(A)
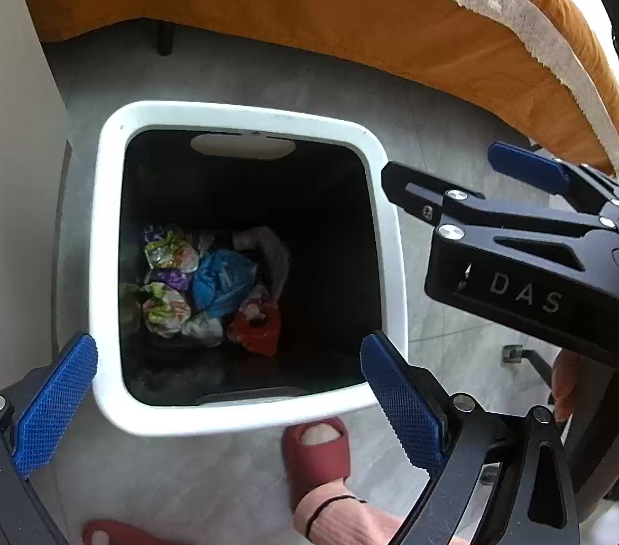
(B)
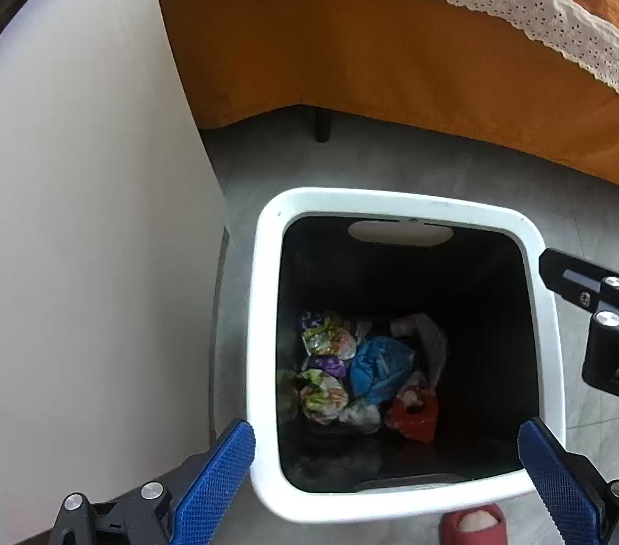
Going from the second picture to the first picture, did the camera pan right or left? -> right
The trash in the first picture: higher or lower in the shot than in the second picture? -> higher
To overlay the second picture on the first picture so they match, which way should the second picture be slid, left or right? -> left
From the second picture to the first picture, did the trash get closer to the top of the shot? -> yes
